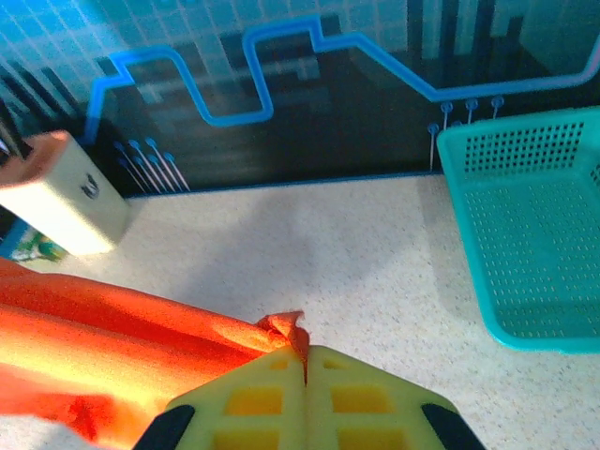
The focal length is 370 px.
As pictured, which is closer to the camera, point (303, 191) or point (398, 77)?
point (398, 77)

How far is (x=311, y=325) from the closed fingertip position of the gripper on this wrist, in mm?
459

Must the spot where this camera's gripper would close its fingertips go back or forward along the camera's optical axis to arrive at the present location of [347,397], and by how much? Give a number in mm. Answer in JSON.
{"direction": "back", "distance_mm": 22}

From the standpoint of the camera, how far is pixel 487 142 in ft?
1.858

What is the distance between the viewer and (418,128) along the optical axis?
2.005 feet

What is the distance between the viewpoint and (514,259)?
1.718ft

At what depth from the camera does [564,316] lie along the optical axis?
465 mm

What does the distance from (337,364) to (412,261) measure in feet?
1.687

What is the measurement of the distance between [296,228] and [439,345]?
0.301 metres

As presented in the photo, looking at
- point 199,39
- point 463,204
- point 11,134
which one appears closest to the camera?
point 463,204

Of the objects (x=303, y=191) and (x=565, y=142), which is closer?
(x=565, y=142)

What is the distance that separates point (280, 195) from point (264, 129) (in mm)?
130

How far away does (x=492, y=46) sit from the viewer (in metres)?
0.493

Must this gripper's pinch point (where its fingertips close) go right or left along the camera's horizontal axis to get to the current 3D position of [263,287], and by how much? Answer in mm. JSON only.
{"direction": "left", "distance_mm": 62}

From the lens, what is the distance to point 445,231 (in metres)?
0.584

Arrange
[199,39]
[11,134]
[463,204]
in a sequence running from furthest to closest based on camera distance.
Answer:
[11,134]
[199,39]
[463,204]

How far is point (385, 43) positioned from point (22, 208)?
0.649 meters

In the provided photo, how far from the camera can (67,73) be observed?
0.605m

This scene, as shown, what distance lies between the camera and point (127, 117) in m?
0.663

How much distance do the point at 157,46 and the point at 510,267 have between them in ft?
2.013

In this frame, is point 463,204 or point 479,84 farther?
point 479,84

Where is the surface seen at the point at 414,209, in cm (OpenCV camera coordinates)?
(19.3, -3.3, 62.3)

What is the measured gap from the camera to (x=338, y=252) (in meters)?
0.606

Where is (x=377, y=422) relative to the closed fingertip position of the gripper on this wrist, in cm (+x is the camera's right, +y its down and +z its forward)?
(1.1, -0.4, -3.5)

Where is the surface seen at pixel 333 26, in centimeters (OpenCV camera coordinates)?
(4.4, -27.6, 49.9)

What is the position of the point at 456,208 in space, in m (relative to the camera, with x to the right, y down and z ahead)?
(0.204, -0.027, 0.483)

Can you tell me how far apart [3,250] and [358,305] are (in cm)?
80.6
